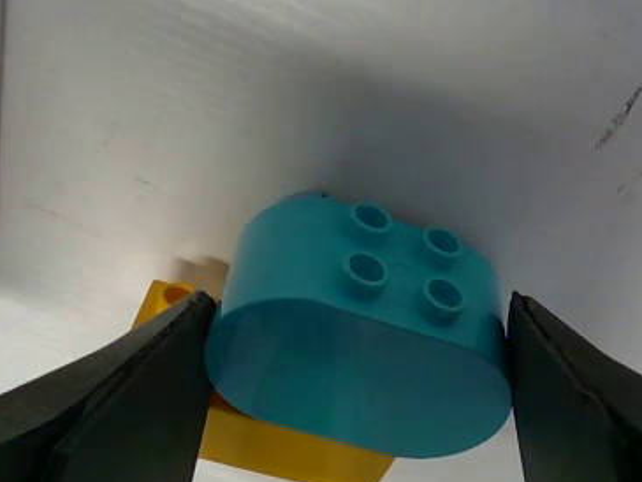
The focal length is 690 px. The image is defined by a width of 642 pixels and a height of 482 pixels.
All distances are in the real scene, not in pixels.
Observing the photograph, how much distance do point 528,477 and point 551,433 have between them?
2.4 centimetres

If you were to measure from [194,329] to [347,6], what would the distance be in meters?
0.067

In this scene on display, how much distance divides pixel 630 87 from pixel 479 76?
29mm

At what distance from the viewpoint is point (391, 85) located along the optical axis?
137 mm

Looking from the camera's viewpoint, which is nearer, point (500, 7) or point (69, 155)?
point (500, 7)

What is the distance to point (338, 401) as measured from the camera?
14.0 centimetres

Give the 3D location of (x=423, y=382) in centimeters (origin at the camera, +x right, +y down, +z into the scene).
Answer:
(2.0, 2.8, 13.4)

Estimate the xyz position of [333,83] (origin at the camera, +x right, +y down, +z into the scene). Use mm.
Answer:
(3, -32, 140)

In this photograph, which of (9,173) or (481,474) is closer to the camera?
(9,173)

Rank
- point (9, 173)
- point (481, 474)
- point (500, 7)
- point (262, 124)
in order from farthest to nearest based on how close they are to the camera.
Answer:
point (481, 474) → point (9, 173) → point (262, 124) → point (500, 7)

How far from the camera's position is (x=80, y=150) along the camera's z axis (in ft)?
0.538

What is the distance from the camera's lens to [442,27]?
0.127 m

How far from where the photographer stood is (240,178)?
159 millimetres

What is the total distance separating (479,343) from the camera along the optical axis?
0.129 meters

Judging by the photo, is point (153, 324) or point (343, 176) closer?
point (153, 324)

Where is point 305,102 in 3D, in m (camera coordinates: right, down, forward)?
(-0.003, -0.029, 0.144)

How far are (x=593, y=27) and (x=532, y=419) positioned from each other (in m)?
0.072

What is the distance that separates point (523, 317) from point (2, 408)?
0.087 meters

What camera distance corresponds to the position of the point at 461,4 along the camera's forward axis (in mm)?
124

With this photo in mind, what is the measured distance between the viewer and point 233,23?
136 millimetres

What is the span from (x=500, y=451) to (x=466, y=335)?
8.9 centimetres

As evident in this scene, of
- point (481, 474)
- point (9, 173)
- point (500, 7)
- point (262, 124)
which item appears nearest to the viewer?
point (500, 7)

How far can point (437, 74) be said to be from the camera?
0.133 meters
